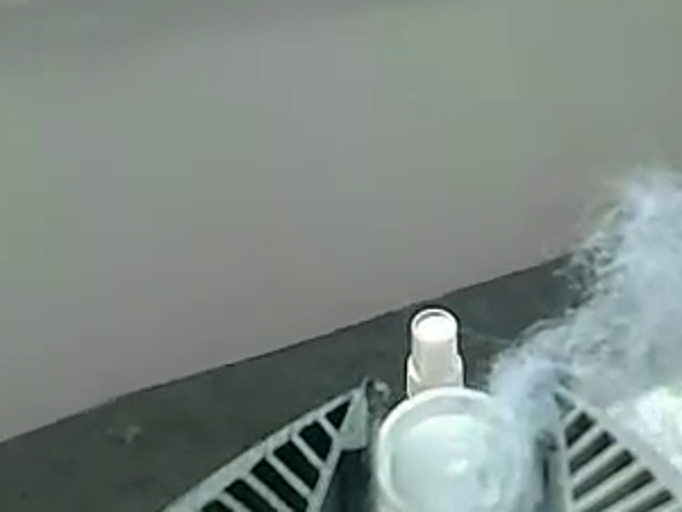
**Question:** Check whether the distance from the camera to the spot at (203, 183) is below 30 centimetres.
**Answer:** No.

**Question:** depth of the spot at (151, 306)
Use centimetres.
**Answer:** 57.2 centimetres.

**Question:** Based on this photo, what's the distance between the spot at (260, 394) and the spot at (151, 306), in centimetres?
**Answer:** 8.0 centimetres.

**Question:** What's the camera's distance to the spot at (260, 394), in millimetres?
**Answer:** 591 millimetres.

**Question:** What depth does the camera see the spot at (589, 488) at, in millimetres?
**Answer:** 111 millimetres.

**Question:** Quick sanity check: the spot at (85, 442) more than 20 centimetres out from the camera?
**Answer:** Yes.

